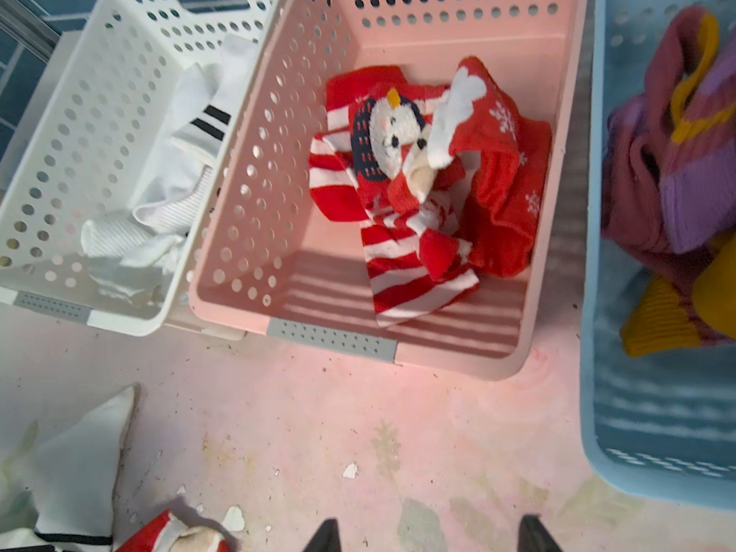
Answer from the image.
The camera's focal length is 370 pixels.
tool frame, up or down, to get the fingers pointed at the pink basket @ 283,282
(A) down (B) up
(A) down
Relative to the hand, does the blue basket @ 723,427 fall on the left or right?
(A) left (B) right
(B) right
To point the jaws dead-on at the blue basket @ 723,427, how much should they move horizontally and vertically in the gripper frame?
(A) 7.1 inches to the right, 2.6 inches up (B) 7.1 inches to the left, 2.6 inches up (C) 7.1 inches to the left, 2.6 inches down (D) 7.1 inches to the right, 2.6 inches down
(D) 7.1 inches to the right, 2.6 inches down
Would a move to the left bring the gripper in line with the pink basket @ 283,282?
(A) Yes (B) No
(A) Yes
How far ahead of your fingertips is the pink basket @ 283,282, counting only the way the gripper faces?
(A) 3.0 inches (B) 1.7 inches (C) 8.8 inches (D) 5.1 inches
(C) 8.8 inches
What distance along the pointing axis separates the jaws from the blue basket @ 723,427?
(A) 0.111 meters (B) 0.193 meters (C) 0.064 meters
(A) 0.111 meters
